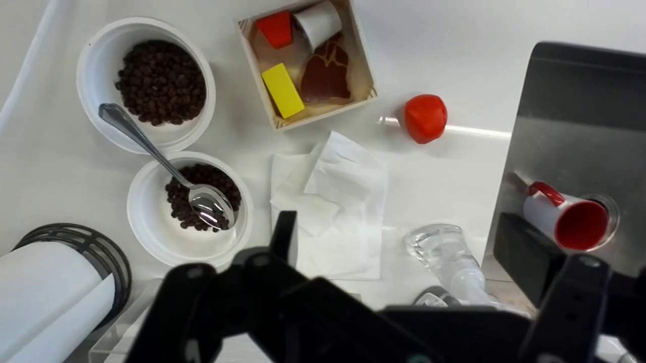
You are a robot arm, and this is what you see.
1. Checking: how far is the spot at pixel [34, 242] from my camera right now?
49 centimeters.
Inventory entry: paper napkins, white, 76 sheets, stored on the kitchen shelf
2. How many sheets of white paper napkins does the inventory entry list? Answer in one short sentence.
The entry lists 76 sheets.
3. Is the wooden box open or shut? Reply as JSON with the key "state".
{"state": "open"}
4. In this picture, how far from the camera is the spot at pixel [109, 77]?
45 centimeters.
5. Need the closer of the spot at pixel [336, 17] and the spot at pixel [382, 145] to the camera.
The spot at pixel [336, 17].
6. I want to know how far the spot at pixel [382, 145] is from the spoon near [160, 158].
28 centimeters.
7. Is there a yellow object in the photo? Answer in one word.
Yes
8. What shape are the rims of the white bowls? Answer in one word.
Round
